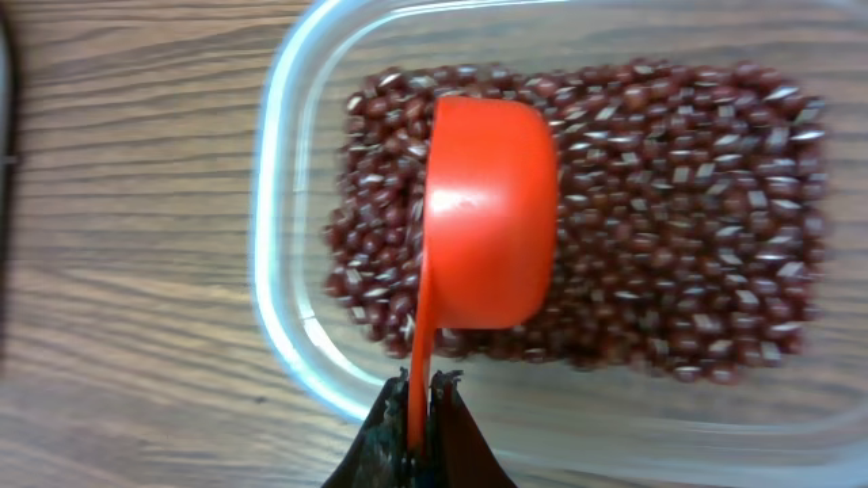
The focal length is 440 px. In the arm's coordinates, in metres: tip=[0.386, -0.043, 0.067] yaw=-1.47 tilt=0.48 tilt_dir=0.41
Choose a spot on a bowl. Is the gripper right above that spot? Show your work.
Bowl: pixel (769, 433)
Where the gripper would land: (452, 358)
Offset right in the image ≈ 0.107 m
Offset up in the image ≈ -0.029 m
Image right, in the arm's axes = (cos(yaw), sin(yaw)) = (cos(-1.47), sin(-1.47)) = (0.101, -0.995)
Image up, in the arm's axes = (-sin(yaw), cos(yaw)) = (0.995, 0.101)
Move = offset right × image right + offset up × image up = 0.107 × (0.101, -0.995) + (-0.029) × (0.995, 0.101) = (-0.018, -0.109) m
Target = tip + move = (0.386, -0.043) + (-0.018, -0.109) = (0.368, -0.152) m
Distance to move = √((-0.018)² + (-0.109)²) = 0.110 m
Lined up (within 0.02 m)? 0.110 ≥ 0.02, so no
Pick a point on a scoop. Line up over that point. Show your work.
Scoop: pixel (492, 178)
Where the gripper would land: (452, 358)
Offset right in the image ≈ 0.014 m
Offset up in the image ≈ 0.048 m
Image right, in the arm's axes = (cos(yaw), sin(yaw)) = (cos(-1.47), sin(-1.47)) = (0.101, -0.995)
Image up, in the arm's axes = (-sin(yaw), cos(yaw)) = (0.995, 0.101)
Move = offset right × image right + offset up × image up = 0.014 × (0.101, -0.995) + 0.048 × (0.995, 0.101) = (0.049, -0.009) m
Target = tip + move = (0.386, -0.043) + (0.049, -0.009) = (0.435, -0.052) m
Distance to move = √(0.049² + (-0.009)²) = 0.050 m
Lined up before the move (within 0.02 m)? 0.050 ≥ 0.02, so no
